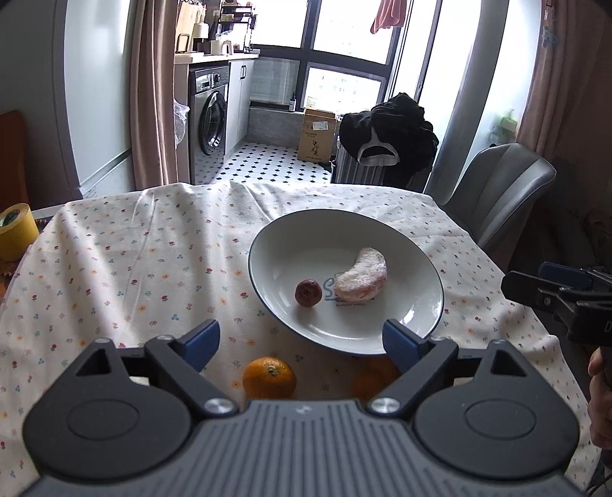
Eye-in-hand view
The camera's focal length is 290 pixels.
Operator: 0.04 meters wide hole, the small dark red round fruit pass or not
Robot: Yep.
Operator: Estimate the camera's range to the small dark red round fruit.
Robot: That's 0.269 meters.
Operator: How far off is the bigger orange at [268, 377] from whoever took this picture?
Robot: The camera is 0.190 meters from the bigger orange at [268, 377].
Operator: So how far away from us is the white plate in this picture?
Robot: The white plate sits about 0.344 meters away.
